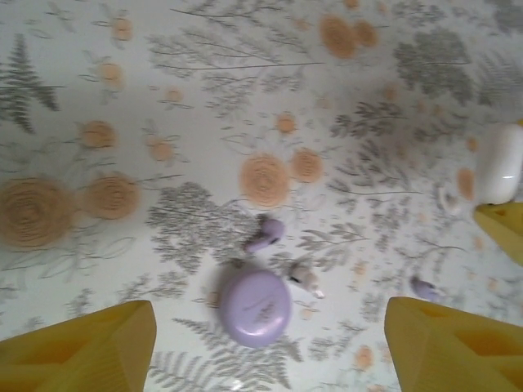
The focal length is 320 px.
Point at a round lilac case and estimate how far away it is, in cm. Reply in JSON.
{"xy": [256, 307], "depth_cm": 19.9}
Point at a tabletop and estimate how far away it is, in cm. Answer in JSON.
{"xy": [164, 73], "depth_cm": 22.2}
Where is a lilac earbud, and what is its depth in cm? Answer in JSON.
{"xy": [265, 233], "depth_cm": 22.8}
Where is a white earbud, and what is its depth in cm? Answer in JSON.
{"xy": [304, 276], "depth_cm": 22.9}
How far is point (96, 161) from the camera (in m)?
0.193
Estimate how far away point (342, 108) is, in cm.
29.4
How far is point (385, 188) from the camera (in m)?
0.300
